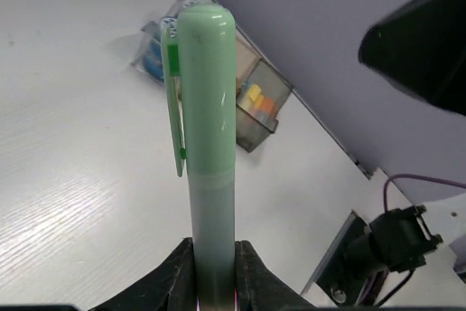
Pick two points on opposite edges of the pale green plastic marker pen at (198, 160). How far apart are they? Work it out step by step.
Real size ≈ 7.0 cm
Endpoints: (198, 5), (198, 298)
Size in the image = 298 - 5 = 293 px
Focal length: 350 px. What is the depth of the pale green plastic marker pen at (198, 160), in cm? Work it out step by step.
Distance from the camera = focal length · real size / size in the image = 350 · 7.0 / 293 = 8.4 cm
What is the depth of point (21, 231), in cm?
34.8
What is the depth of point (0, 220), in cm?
34.4
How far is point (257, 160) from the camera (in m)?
0.592
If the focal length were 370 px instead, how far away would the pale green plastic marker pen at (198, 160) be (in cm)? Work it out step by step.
Distance from the camera = focal length · real size / size in the image = 370 · 7.0 / 293 = 8.8 cm
